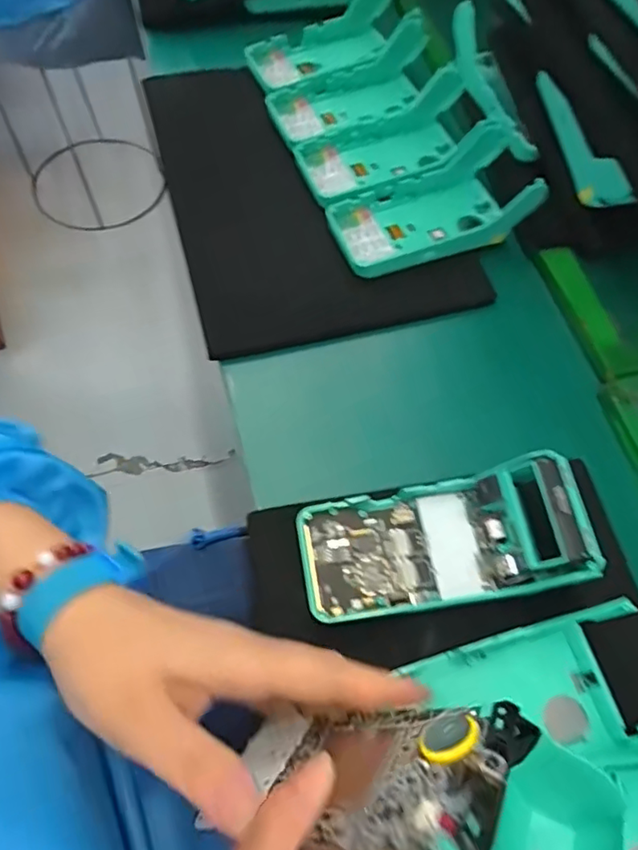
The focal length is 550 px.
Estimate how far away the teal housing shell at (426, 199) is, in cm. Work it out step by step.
Opposite edges: (361, 277), (536, 180)
Physical size ≈ 17.2 cm
Size in the image = √((536 − 361)² + (277 − 180)²) = 200 px
Distance = focal length × physical size ÷ size in the image = 550 × 17.2 ÷ 200 = 47.3 cm
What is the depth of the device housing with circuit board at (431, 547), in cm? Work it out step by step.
Opposite edges: (305, 580), (587, 512)
Physical size ≈ 17.9 cm
Size in the image = √((587 − 305)² + (580 − 512)²) = 290 px
Distance = focal length × physical size ÷ size in the image = 550 × 17.9 ÷ 290 = 33.9 cm
